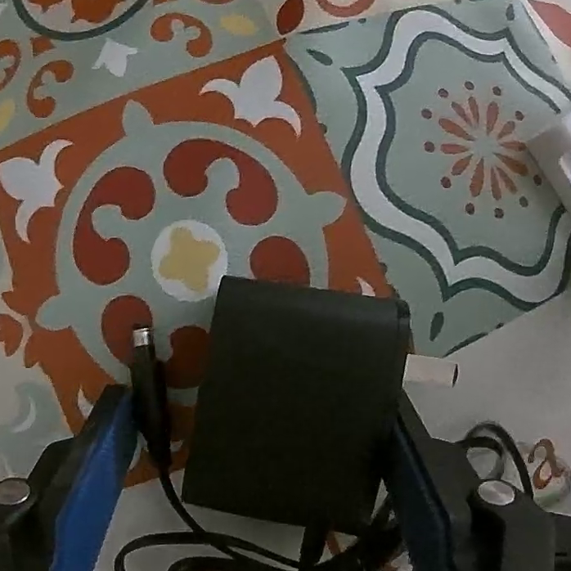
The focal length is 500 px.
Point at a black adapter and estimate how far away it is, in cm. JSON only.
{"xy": [297, 409], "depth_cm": 10.0}
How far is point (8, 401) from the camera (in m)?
0.122
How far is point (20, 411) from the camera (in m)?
0.122
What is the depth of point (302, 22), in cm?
13.6
